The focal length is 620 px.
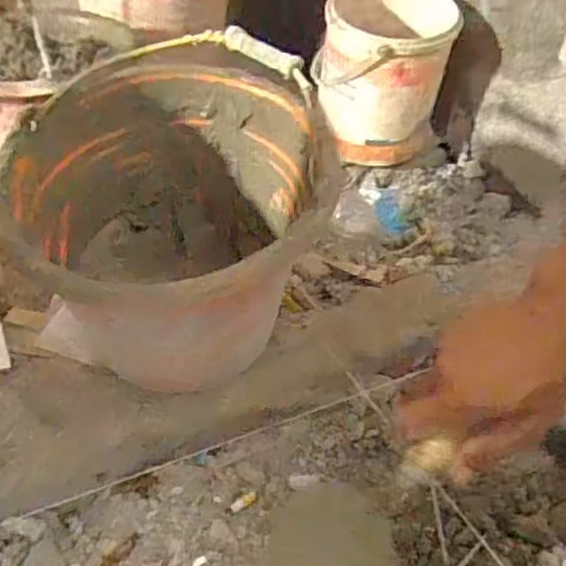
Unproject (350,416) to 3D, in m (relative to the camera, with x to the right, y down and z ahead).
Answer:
(0.069, 0.138, 0.640)

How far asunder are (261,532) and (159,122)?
0.393m

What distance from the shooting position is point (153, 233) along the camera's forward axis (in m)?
0.647

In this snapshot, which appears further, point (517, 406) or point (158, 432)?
point (158, 432)

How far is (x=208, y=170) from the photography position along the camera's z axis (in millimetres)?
641

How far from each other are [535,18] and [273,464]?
59.3cm

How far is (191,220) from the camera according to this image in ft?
2.140

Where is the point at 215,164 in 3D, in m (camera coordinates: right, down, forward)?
(-0.070, -0.116, 0.640)

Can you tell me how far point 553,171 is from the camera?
2.710 ft

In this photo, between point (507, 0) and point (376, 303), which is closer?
point (376, 303)

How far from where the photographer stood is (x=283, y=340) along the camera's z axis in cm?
65.0

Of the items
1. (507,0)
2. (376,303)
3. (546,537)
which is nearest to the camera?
(546,537)

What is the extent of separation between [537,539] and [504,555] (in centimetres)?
3.5

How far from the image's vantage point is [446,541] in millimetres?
547

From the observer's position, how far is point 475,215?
0.880m

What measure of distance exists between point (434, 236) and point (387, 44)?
23.8 cm

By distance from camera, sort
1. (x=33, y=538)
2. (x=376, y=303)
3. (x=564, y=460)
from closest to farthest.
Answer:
(x=33, y=538), (x=564, y=460), (x=376, y=303)

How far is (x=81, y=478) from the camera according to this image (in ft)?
1.720

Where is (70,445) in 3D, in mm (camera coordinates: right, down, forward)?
(-190, 145, 529)

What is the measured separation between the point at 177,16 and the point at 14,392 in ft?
1.866

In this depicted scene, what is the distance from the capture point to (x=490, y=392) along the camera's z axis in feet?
1.352

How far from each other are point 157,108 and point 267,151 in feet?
0.364

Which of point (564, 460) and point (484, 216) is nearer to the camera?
point (564, 460)
